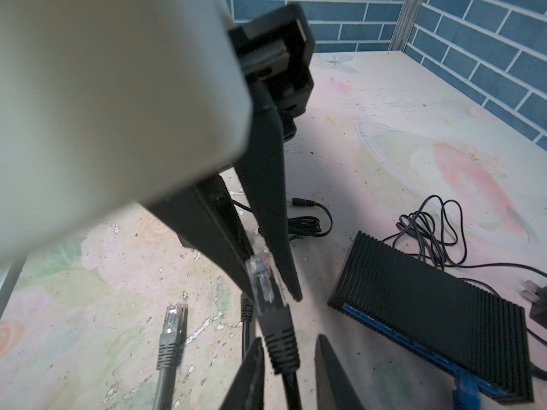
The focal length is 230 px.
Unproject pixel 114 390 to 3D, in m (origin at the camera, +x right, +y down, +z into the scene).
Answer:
(-0.111, 0.122, 0.163)

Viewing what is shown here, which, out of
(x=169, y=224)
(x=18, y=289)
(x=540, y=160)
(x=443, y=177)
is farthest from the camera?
(x=540, y=160)

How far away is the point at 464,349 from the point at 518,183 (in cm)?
29.2

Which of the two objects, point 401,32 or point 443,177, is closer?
point 443,177

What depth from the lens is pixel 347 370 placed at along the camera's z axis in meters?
0.17

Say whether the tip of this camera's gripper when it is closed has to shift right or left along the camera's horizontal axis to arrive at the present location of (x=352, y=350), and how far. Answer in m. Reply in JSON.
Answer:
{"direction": "right", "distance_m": 0.060}

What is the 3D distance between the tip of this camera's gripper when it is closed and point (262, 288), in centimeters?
2.4

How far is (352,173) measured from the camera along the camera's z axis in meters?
0.31

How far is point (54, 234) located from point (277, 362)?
0.08 meters

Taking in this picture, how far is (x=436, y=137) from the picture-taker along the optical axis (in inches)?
14.78

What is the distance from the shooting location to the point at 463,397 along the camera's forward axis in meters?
0.15

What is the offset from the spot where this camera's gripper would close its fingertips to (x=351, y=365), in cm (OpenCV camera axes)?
(5.7, 6.3, 8.0)

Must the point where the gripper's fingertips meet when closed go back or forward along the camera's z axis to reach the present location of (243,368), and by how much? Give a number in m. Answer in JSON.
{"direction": "back", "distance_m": 0.019}

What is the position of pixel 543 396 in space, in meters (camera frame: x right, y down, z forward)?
(0.210, 0.139, 0.160)

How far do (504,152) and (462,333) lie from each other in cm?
34.9

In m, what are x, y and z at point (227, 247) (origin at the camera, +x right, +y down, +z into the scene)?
(-0.018, 0.016, 0.093)

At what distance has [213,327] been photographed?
0.19 meters

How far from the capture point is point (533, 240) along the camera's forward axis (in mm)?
250

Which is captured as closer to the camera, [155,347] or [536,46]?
[155,347]

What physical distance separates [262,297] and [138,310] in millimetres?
159

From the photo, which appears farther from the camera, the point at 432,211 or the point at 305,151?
the point at 305,151

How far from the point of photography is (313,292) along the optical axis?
207 millimetres

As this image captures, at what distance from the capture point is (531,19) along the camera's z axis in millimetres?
392

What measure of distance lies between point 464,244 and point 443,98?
372mm

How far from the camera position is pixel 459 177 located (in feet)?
1.04

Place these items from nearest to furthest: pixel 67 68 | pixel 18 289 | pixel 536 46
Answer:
pixel 67 68, pixel 18 289, pixel 536 46

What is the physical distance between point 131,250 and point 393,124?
423 mm
